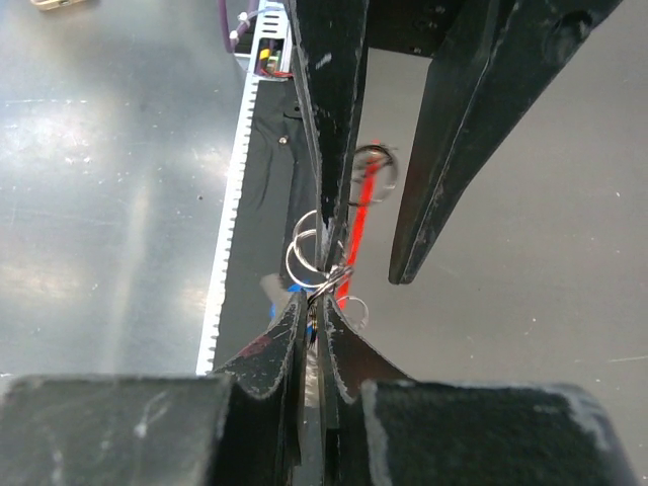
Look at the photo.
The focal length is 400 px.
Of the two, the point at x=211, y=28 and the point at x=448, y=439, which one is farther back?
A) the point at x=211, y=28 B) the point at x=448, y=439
A) the point at x=211, y=28
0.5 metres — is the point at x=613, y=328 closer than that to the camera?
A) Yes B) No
A) Yes
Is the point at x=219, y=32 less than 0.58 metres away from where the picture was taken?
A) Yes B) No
A) Yes
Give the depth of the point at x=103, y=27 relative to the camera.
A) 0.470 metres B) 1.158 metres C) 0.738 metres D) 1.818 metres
A) 0.470 metres
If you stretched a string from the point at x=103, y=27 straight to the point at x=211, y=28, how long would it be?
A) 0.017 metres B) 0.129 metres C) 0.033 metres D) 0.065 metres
B) 0.129 metres
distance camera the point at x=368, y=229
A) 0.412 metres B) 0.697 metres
A) 0.412 metres
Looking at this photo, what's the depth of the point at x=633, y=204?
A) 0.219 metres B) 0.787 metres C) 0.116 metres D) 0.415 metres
D) 0.415 metres
